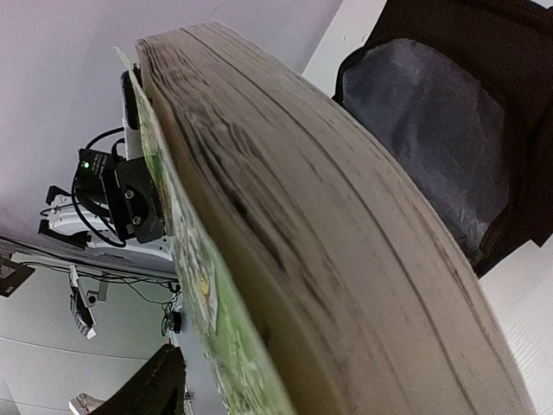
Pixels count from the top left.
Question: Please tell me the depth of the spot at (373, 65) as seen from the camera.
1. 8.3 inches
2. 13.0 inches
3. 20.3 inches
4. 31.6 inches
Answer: 2

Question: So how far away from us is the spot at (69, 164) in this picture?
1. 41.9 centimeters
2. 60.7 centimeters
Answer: 2

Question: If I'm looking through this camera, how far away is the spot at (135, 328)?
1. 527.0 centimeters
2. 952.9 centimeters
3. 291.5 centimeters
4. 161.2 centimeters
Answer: 4

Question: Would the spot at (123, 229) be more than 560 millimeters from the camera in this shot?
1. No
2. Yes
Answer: 1

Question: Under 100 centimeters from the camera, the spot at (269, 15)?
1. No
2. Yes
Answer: 2

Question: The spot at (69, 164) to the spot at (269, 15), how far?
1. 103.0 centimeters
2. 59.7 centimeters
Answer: 2

